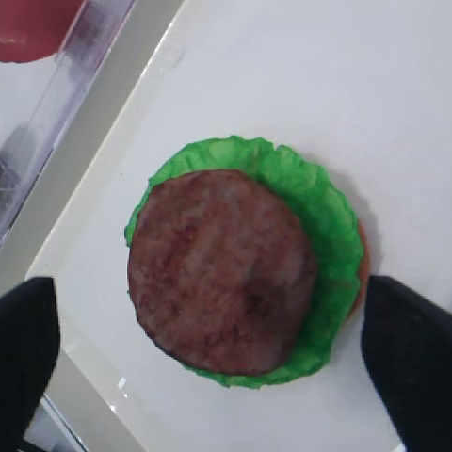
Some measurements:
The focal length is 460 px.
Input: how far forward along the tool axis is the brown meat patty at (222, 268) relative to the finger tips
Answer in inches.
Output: It's 2.5 in.
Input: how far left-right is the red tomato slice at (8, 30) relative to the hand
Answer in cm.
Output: Looks like 10.6 cm left.
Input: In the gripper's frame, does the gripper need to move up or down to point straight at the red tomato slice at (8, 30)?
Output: In the gripper's frame, the vertical direction toward the red tomato slice at (8, 30) is up.
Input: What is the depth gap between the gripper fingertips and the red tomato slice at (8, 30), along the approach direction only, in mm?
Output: Looks like 161 mm.
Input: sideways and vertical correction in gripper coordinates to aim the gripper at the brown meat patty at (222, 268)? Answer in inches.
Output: The gripper should go 0.2 in right and 0.9 in down.
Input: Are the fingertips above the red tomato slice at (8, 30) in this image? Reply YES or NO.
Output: NO.
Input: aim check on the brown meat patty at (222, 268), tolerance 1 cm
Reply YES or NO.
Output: NO
